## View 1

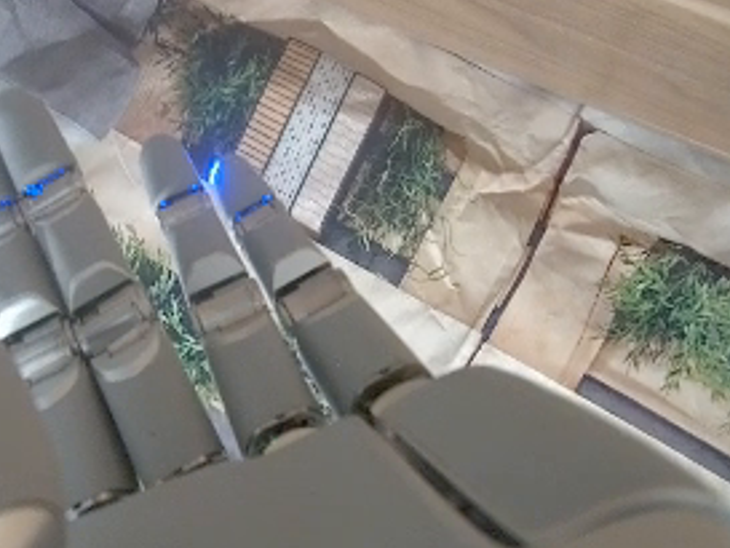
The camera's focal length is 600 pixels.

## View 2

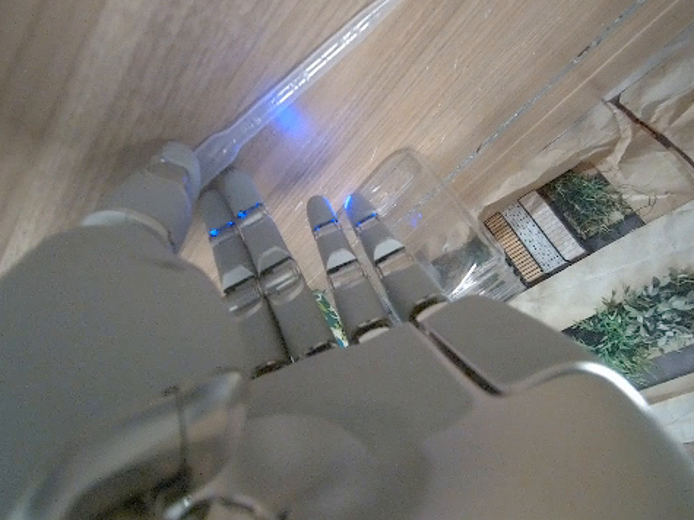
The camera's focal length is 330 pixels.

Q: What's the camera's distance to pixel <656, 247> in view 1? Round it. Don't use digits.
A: fifty-five centimetres
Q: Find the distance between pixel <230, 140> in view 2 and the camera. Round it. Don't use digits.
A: fourteen centimetres
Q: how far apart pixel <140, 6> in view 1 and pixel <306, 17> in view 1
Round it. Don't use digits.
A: fourteen centimetres
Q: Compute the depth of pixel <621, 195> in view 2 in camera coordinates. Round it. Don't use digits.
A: fifty-three centimetres
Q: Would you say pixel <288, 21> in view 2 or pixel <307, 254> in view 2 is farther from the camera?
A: pixel <307, 254> in view 2
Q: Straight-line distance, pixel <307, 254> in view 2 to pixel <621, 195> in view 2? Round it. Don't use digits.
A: fifty centimetres
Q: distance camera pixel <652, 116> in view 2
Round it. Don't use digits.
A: fifty-three centimetres
